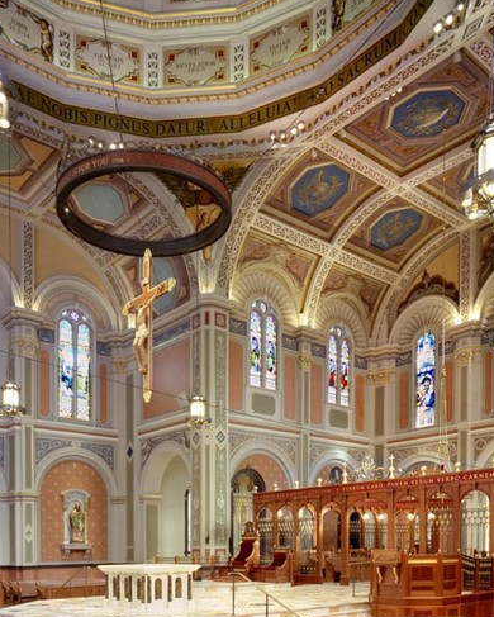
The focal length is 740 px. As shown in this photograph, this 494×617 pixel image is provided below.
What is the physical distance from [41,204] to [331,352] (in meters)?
9.06

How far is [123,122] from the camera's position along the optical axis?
613 inches

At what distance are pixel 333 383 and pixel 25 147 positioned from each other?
10609mm

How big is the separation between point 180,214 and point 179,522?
8.48 meters

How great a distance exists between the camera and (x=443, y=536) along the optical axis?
56.4 feet

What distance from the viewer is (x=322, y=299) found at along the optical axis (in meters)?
21.1

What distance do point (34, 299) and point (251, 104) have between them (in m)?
7.35

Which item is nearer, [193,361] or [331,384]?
[193,361]

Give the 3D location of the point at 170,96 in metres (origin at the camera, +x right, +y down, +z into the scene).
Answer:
(-1.61, -4.46, 15.55)

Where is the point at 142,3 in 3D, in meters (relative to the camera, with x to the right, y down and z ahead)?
(-2.27, -6.63, 15.97)

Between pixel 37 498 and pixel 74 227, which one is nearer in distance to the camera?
pixel 74 227

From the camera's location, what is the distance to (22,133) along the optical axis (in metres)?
15.6

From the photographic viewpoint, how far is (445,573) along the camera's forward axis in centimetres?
1138

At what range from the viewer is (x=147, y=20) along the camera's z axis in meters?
15.8

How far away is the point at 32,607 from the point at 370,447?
41.9ft

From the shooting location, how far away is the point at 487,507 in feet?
55.7

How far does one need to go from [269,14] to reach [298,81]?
1.75 metres

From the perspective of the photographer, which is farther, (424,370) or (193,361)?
(424,370)

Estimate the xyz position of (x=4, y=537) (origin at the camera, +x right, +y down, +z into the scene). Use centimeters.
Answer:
(-556, 525, 1725)

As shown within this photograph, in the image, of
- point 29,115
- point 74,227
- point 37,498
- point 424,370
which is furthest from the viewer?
point 424,370

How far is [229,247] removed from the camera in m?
17.8

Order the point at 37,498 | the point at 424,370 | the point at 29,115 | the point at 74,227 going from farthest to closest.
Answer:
the point at 424,370 > the point at 37,498 > the point at 29,115 > the point at 74,227

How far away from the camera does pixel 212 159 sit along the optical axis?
652 inches
